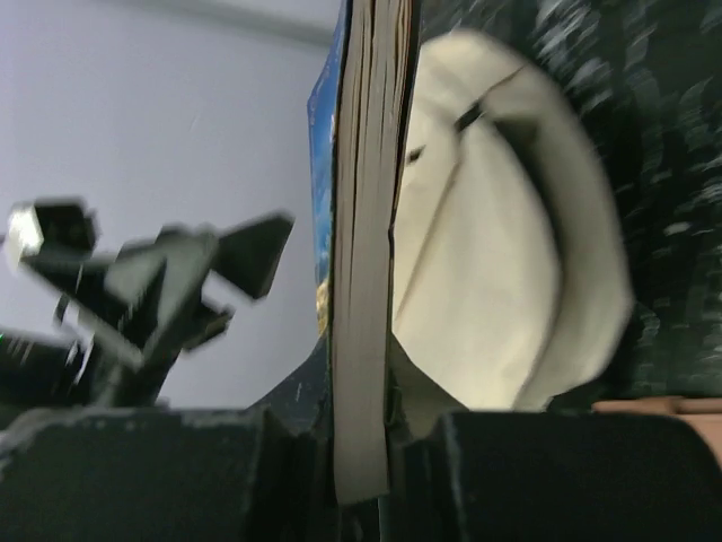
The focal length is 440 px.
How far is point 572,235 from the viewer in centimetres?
29.1

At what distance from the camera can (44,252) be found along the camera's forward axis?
0.263 meters

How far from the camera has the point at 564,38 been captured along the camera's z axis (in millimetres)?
357

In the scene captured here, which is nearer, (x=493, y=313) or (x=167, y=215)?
(x=493, y=313)

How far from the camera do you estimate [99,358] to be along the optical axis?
0.306 m

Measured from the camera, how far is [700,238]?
0.258m

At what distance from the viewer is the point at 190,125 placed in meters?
0.748

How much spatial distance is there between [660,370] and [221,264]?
313 mm

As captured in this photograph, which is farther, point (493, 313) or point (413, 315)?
point (413, 315)

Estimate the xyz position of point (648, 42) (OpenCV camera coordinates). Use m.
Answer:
(0.188, -0.156, 0.291)

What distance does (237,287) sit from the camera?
344 millimetres

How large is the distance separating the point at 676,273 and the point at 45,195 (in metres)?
0.810

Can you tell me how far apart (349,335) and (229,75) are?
32.04 inches

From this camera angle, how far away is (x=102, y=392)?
309mm

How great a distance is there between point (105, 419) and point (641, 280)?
326 millimetres

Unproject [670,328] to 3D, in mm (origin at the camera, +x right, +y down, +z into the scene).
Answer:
(190, 33, 273)

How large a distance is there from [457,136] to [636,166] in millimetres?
130

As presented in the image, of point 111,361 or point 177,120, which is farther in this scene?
point 177,120

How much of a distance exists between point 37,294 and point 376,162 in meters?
0.796

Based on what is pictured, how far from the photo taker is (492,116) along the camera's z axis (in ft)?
1.038

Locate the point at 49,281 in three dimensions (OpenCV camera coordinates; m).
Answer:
(-0.181, 0.003, 0.250)

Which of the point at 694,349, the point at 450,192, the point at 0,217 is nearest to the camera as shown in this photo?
the point at 694,349

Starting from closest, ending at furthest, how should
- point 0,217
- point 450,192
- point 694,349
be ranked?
point 694,349 → point 450,192 → point 0,217
